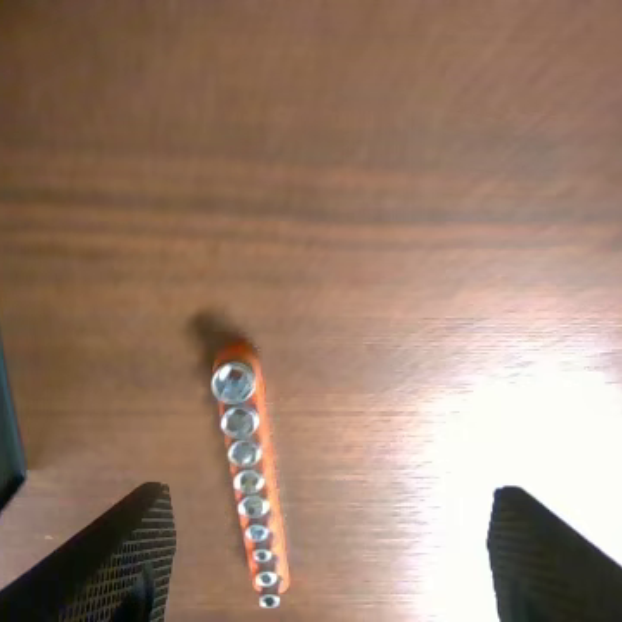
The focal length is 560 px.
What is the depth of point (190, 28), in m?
0.19
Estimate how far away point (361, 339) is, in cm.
22.7
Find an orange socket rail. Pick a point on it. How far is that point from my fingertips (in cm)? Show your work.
Where the fingertips would meet: pixel (329, 514), depth: about 9.5 cm
Orange socket rail: pixel (237, 370), depth: about 21.5 cm
Ahead = object depth - fingertip depth = 21.5 - 9.5 = 12.0 cm
Right of the fingertips: about -3.5 cm
Down from the fingertips: about -1.1 cm
Straight-line distance = sqrt(ahead^2 + right^2 + down^2) = sqrt(12.0^2 + (-3.5)^2 + (-1.1)^2) = 12.5 cm
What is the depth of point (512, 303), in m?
0.23
